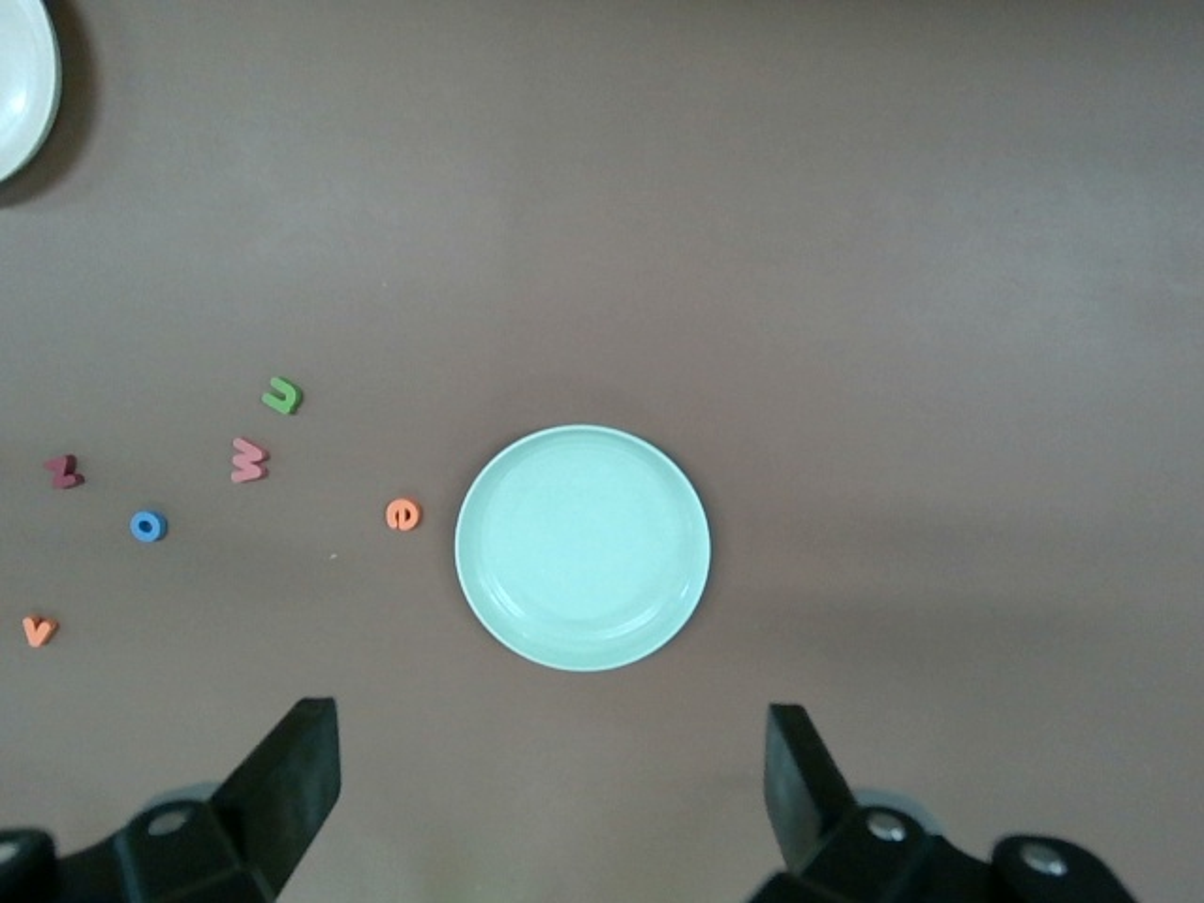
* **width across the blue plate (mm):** 198
